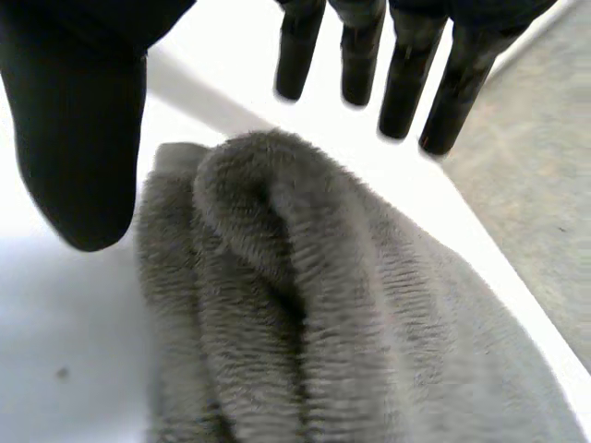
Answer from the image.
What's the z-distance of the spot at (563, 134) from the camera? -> 65.1 centimeters
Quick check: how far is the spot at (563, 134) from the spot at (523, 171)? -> 8.8 centimeters
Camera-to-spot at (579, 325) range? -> 55.6 centimeters
